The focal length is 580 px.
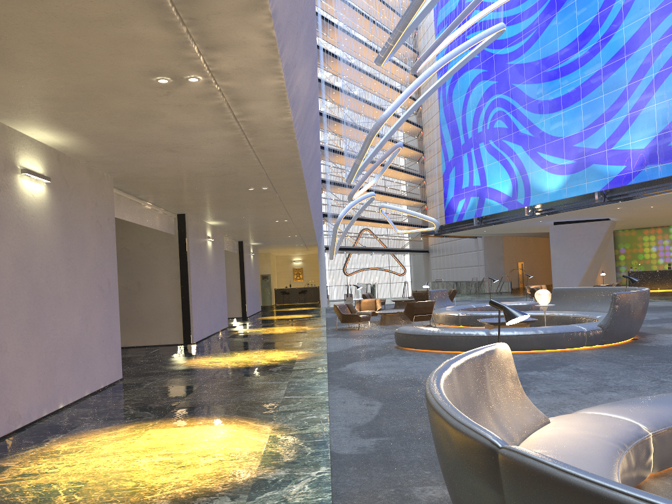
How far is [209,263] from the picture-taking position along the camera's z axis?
17813 millimetres

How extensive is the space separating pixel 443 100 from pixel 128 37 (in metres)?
38.9

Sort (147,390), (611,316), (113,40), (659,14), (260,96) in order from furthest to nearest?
(659,14) → (611,316) → (147,390) → (260,96) → (113,40)

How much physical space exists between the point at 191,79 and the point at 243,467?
11.6 ft

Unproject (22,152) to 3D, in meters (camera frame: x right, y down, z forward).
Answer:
(-3.73, -1.42, 6.92)

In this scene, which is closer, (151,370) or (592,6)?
(151,370)

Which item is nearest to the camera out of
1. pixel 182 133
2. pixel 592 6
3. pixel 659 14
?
pixel 182 133

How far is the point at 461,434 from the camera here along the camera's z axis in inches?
77.1

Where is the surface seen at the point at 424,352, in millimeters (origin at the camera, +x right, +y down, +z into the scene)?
(1697, 1554, 11180)

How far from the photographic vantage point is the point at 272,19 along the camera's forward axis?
4325mm

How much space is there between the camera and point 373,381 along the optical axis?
8366mm

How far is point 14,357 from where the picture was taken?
6504 mm

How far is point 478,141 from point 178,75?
111ft

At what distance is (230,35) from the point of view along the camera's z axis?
4.55 m

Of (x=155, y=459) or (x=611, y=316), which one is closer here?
(x=155, y=459)

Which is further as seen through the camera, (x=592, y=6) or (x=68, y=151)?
(x=592, y=6)

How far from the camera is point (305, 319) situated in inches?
883

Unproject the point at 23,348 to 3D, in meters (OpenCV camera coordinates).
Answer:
(-3.61, 0.88, 6.72)

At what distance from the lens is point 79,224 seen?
8.45m

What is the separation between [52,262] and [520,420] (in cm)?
620

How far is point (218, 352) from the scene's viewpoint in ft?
43.2

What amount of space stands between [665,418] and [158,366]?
9201 millimetres

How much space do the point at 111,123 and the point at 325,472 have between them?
470 cm
